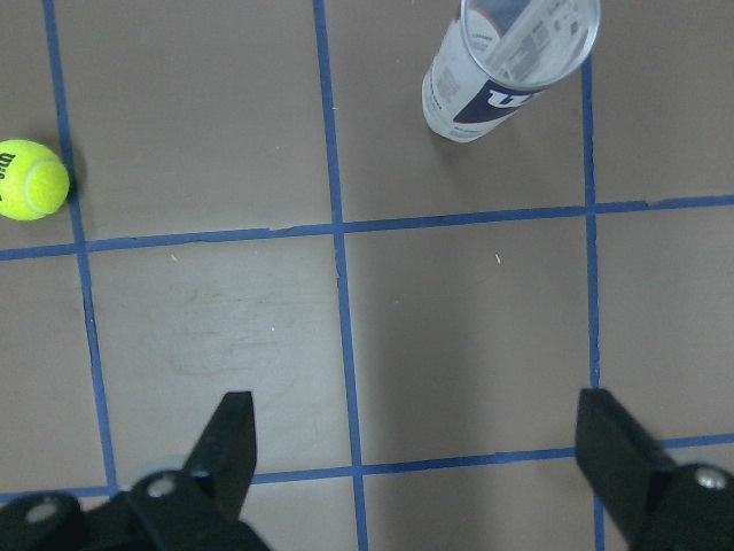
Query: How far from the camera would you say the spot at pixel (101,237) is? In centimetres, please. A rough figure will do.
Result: About 49 cm.
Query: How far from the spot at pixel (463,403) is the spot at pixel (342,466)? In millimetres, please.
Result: Around 133 mm.
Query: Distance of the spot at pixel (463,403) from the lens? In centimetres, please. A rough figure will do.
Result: Somewhere near 52 cm.
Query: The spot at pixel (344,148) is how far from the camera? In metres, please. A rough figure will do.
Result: 0.49 m.
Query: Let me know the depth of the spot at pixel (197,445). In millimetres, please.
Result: I'd estimate 116 mm.
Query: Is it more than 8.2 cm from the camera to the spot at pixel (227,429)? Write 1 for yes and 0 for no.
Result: 1
